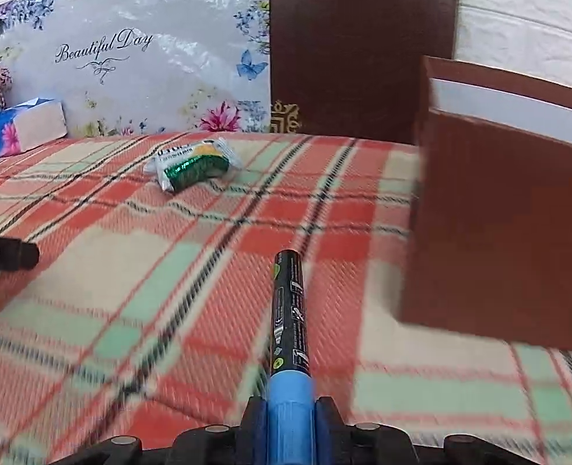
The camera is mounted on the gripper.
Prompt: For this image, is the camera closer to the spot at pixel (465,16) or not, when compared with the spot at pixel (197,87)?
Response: yes

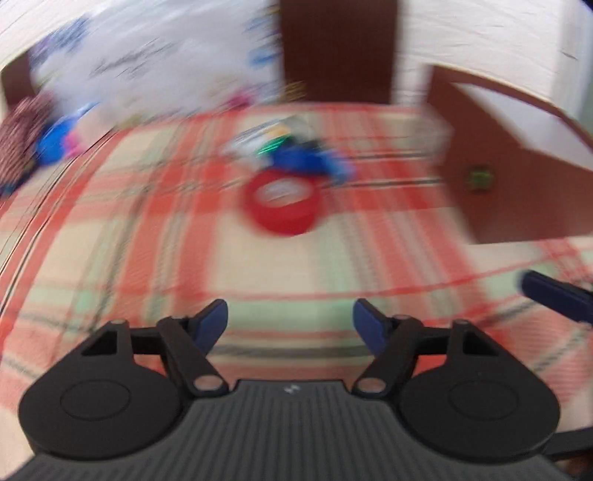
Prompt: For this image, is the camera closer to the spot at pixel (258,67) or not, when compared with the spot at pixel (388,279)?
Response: no

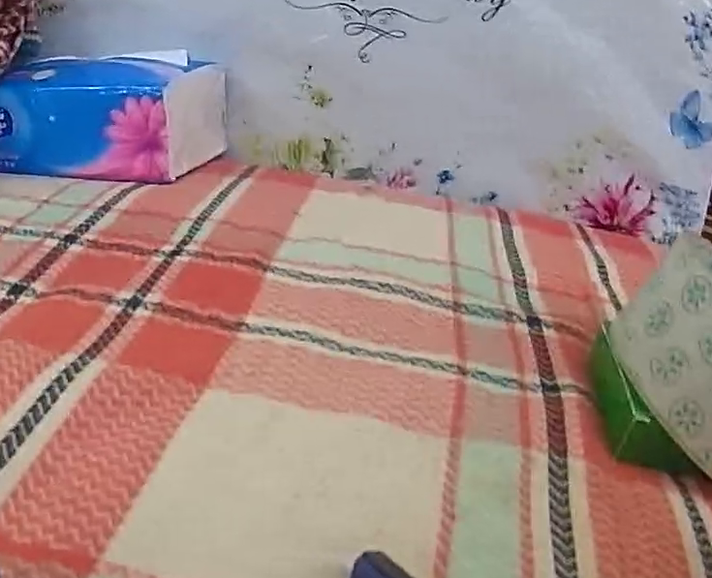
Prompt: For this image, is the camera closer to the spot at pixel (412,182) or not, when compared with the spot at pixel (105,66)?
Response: no

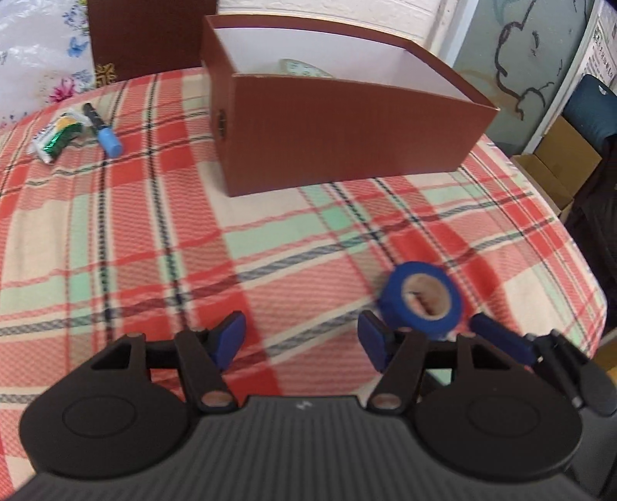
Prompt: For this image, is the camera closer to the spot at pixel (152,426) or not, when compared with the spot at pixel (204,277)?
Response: yes

